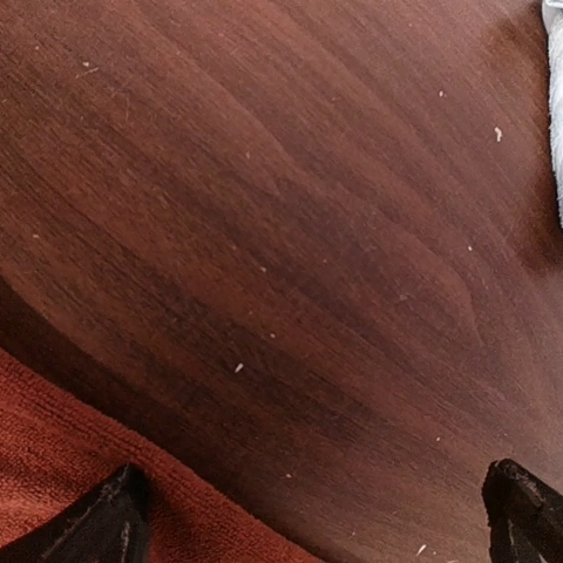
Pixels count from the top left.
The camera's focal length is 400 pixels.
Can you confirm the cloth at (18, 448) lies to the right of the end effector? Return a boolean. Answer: False
